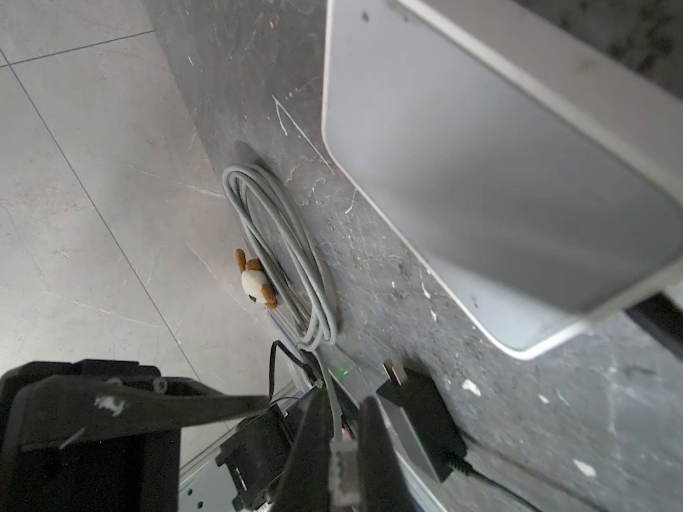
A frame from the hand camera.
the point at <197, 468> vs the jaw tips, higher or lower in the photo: Lower.
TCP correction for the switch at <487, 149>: Right 3 centimetres; up 7 centimetres.
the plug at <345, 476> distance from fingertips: 2 centimetres.
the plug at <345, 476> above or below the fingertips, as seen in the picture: Below.
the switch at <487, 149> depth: 8 centimetres.
